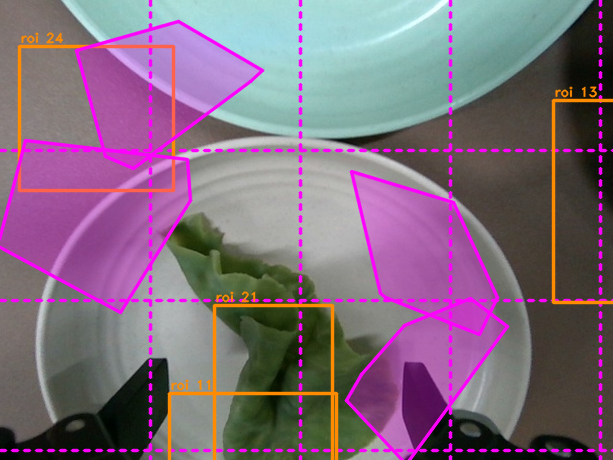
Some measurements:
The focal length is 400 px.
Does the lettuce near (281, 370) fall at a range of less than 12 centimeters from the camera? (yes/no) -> No.
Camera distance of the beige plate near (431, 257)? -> Approximately 16 centimeters.
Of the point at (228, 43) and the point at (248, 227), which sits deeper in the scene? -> The point at (248, 227).
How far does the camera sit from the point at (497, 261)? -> Approximately 15 centimeters.
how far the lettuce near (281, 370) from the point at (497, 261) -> Approximately 9 centimeters.
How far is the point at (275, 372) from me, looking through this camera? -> Approximately 16 centimeters.
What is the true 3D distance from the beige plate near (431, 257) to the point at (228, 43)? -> Approximately 11 centimeters.
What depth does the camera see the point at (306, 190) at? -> Approximately 15 centimeters.
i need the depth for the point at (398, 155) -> Approximately 16 centimeters.
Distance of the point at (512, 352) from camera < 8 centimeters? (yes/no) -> No.
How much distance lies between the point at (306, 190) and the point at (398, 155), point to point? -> Approximately 4 centimeters.
